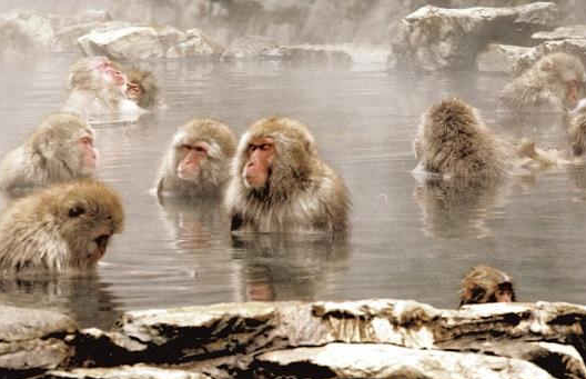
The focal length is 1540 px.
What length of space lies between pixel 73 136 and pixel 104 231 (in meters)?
3.42

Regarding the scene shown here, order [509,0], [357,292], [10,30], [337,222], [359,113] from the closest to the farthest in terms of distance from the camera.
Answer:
1. [357,292]
2. [337,222]
3. [359,113]
4. [509,0]
5. [10,30]

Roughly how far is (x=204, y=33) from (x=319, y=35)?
2.26 metres

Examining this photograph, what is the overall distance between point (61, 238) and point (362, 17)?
23493 millimetres

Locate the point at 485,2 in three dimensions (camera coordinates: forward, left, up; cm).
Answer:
(2621, -327, 317)

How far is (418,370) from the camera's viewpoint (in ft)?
13.9

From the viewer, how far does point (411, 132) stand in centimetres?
1233

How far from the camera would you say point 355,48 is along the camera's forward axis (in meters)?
27.5

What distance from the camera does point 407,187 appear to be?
905 centimetres

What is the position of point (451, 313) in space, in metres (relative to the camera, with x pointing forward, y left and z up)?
(4.51, -0.46, -0.36)

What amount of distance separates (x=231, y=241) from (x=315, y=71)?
652 inches

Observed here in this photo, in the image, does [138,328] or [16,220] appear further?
[16,220]

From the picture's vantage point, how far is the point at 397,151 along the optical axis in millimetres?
10924

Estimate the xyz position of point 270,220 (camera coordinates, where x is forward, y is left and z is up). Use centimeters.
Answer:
(725, 11, -15)

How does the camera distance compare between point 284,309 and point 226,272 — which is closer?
point 284,309

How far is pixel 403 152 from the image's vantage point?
35.7ft

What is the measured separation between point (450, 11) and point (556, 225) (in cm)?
1584

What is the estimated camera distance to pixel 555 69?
15.3m

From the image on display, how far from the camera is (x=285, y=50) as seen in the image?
91.3ft

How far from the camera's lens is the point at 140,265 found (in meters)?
6.37

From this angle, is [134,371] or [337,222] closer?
[134,371]

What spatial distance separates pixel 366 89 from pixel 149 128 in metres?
5.60

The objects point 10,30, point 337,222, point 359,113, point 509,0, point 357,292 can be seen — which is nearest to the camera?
point 357,292
